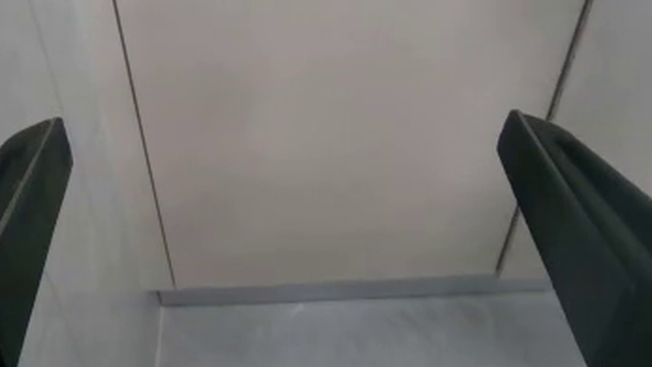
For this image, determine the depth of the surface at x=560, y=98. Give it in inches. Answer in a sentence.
The distance between the lens and the surface at x=560, y=98 is 23.8 inches.
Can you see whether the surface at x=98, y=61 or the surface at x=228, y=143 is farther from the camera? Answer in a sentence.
Measured from the camera, the farther of the surface at x=98, y=61 and the surface at x=228, y=143 is the surface at x=228, y=143.
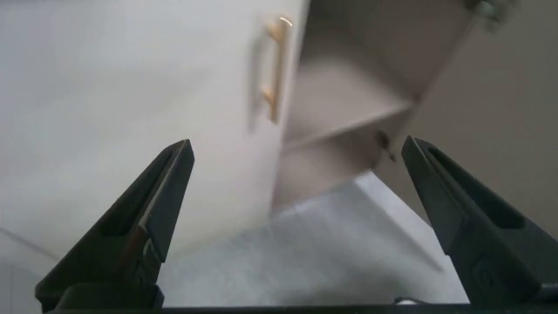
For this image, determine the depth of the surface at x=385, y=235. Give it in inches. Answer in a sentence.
The distance between the lens and the surface at x=385, y=235 is 36.7 inches.
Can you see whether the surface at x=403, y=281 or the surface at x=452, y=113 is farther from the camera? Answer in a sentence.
Measured from the camera, the farther of the surface at x=403, y=281 and the surface at x=452, y=113 is the surface at x=403, y=281.
